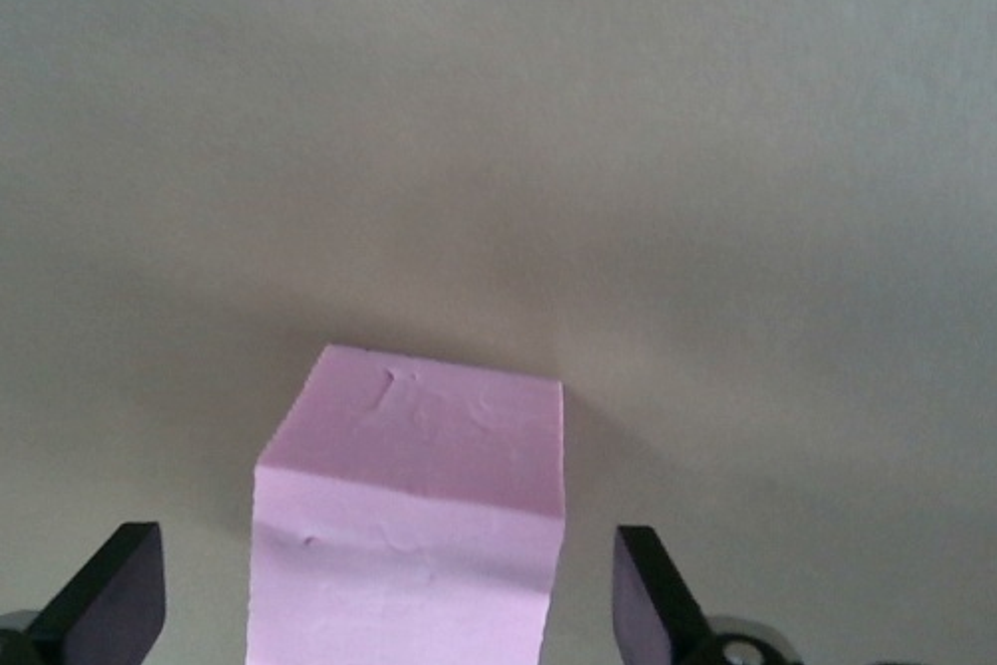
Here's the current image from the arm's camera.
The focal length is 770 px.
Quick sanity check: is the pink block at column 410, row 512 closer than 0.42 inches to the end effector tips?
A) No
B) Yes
A
